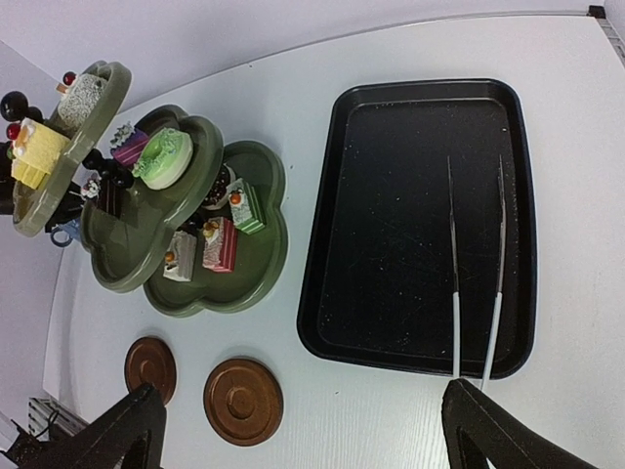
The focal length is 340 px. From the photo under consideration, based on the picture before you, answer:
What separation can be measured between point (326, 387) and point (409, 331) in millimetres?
108

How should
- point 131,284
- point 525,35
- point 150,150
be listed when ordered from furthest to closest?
point 525,35
point 150,150
point 131,284

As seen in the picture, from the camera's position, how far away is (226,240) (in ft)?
1.377

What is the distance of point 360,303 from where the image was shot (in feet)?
1.158

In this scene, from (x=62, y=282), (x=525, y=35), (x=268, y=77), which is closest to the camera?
(x=525, y=35)

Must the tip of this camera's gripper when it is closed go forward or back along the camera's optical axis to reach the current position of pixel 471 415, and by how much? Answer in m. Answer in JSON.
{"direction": "back", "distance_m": 0.020}

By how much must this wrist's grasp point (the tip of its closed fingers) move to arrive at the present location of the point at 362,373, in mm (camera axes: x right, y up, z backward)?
(60, -93, -235)

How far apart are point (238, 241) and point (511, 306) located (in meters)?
0.337

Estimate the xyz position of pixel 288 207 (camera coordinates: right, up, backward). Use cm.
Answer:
(-2.2, 3.5, -43.1)

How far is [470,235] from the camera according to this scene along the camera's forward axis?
12.85 inches

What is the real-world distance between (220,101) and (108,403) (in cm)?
57.4

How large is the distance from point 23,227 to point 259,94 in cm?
42.3

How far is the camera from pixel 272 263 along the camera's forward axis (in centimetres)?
39.6

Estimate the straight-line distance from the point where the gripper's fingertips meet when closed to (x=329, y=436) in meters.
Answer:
0.279

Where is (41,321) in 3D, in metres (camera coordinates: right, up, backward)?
(-0.609, -0.200, -0.590)

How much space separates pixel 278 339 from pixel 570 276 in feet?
1.088

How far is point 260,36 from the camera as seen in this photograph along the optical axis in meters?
0.539

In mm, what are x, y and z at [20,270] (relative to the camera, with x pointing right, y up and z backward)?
(-632, -78, -554)

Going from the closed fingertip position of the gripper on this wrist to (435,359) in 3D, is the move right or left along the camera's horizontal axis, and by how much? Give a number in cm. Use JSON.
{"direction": "right", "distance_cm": 12.9}

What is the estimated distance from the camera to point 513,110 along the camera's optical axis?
0.332 meters

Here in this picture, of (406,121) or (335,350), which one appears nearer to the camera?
(335,350)

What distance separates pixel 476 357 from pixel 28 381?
862 millimetres

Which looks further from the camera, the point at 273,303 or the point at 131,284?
the point at 273,303

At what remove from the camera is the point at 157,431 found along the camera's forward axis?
0.280 feet

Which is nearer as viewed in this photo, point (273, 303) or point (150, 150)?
point (150, 150)

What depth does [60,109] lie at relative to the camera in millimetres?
235

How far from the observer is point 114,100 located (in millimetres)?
222
